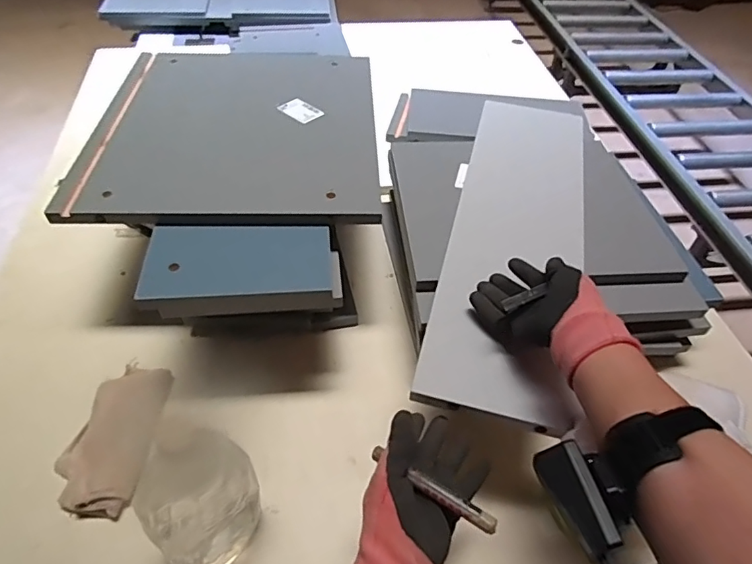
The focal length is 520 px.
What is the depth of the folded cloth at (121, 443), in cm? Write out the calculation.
Opposite edges: (135, 366), (80, 518)
True size ≈ 17.8 cm
Size in pixels = √((135 − 80)² + (518 − 366)²) = 162 px
Depth = focal length × true size / size in pixels = 520 × 17.8 / 162 = 57.1 cm
